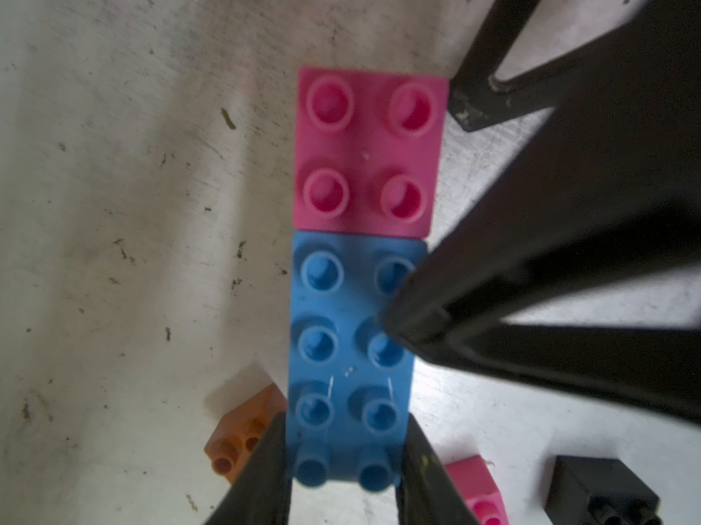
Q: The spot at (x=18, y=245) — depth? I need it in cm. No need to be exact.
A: 12 cm
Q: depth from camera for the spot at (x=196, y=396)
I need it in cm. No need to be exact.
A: 14 cm
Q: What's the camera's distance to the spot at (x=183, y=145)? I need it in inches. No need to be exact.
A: 5 in
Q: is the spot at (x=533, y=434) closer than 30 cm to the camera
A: Yes
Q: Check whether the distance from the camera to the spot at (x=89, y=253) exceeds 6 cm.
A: Yes
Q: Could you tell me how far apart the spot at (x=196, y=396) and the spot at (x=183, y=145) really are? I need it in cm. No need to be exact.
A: 11 cm
